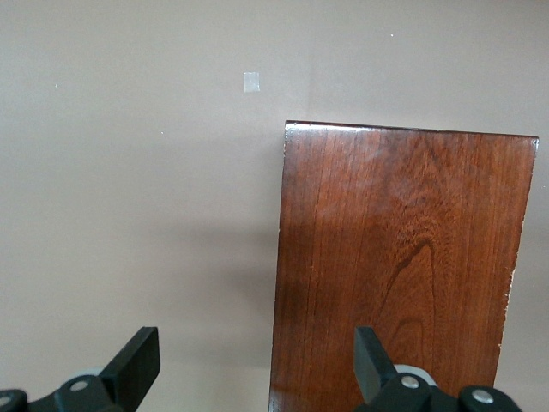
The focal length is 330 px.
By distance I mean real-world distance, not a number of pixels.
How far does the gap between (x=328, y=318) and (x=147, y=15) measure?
1.691ft

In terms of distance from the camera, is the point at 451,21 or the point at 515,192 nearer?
the point at 515,192

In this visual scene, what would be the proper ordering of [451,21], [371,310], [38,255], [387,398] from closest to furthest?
[387,398] < [371,310] < [451,21] < [38,255]

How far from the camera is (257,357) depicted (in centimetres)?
60.5

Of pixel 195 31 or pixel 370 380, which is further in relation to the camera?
pixel 195 31

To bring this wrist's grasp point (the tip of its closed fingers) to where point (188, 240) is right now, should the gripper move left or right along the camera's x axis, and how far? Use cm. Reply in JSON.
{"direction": "left", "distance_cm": 14.3}

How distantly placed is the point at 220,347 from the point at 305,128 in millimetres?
447

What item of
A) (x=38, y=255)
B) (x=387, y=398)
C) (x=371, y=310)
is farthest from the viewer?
(x=38, y=255)

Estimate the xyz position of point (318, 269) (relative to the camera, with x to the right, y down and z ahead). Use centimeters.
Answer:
(4.4, 6.4, 35.7)

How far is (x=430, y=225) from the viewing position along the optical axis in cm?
34.8

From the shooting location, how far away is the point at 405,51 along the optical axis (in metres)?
0.518

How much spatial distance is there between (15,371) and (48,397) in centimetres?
69.8

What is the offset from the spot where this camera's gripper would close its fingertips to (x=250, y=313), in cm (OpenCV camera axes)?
(-3.8, 12.3, 42.7)

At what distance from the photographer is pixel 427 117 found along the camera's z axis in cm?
53.5

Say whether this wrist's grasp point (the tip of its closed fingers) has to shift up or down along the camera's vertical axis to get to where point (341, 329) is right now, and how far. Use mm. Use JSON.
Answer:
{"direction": "down", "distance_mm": 70}

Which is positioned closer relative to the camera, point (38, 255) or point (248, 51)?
point (248, 51)

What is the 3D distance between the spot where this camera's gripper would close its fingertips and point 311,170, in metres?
0.209

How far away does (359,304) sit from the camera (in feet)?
1.191

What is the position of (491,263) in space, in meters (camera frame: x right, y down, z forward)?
(0.229, 0.057, 0.354)

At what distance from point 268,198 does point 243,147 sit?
94 mm

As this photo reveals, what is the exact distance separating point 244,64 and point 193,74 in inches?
3.23

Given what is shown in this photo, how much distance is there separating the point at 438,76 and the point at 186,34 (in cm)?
40.3

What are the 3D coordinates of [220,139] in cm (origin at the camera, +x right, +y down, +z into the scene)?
(-9.3, -11.5, 54.3)

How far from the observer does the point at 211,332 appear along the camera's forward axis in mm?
599

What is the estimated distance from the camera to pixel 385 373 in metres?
0.114

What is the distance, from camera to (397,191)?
1.124 ft

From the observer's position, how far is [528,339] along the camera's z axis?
0.591 meters
